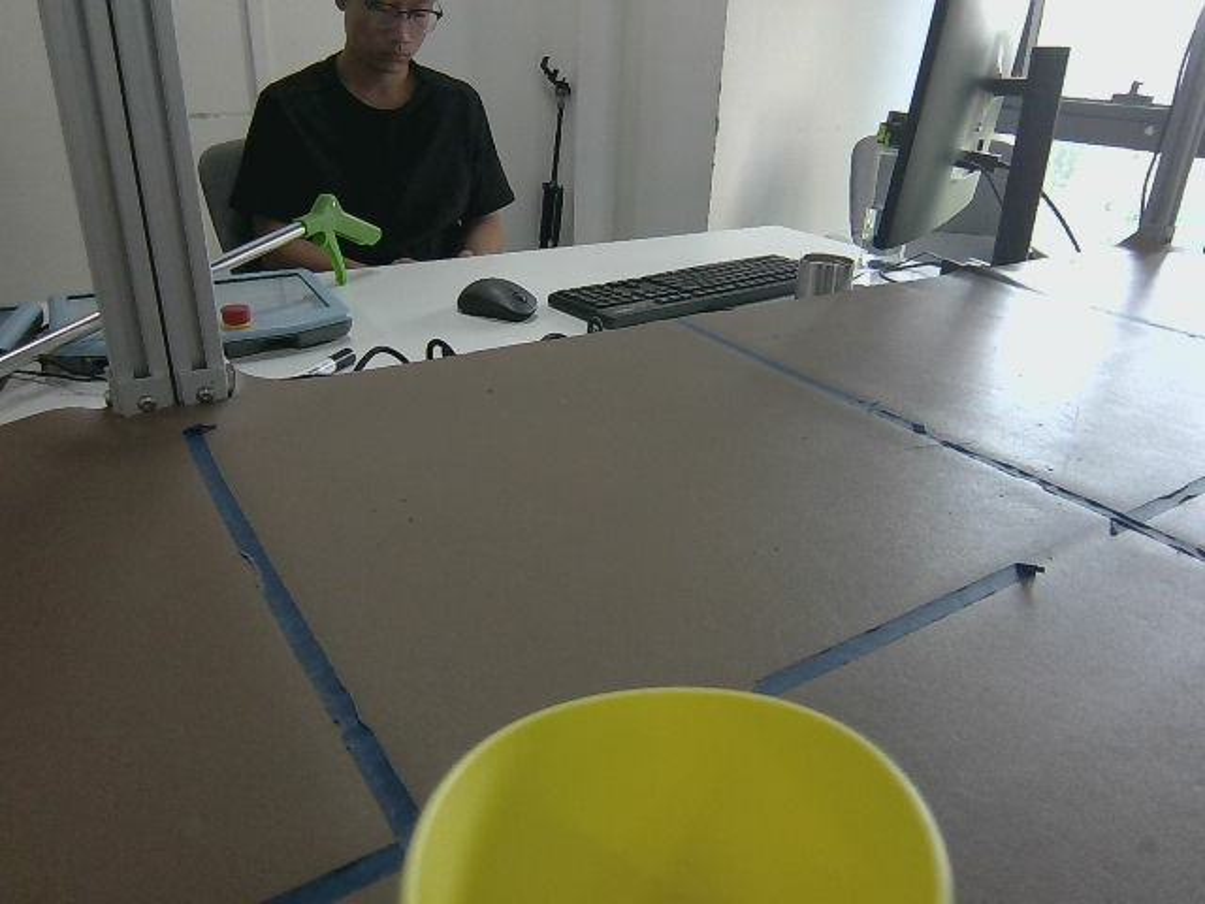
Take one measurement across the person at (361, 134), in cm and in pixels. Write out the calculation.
Real size ≈ 46.0 cm
Edges: (247, 134), (492, 134)
Size in the image = 492 - 247 = 245 px
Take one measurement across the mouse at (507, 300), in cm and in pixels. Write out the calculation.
Real size ≈ 10.0 cm
Edges: (459, 294), (537, 304)
Size in the image = sqrt((537 - 459)^2 + (304 - 294)^2) = 79 px
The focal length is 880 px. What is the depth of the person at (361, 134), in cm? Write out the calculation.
Distance = focal length * real size / size in the image = 880 * 46.0 / 245 = 165.2 cm
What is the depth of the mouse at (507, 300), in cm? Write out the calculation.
Distance = focal length * real size / size in the image = 880 * 10.0 / 79 = 111.4 cm
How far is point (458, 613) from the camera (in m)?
0.369
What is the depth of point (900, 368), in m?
0.677
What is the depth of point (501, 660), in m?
0.342
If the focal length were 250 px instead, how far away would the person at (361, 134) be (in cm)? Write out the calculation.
Distance = focal length * real size / size in the image = 250 * 46.0 / 245 = 46.9 cm
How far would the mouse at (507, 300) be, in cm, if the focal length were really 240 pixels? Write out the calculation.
Distance = focal length * real size / size in the image = 240 * 10.0 / 79 = 30.4 cm
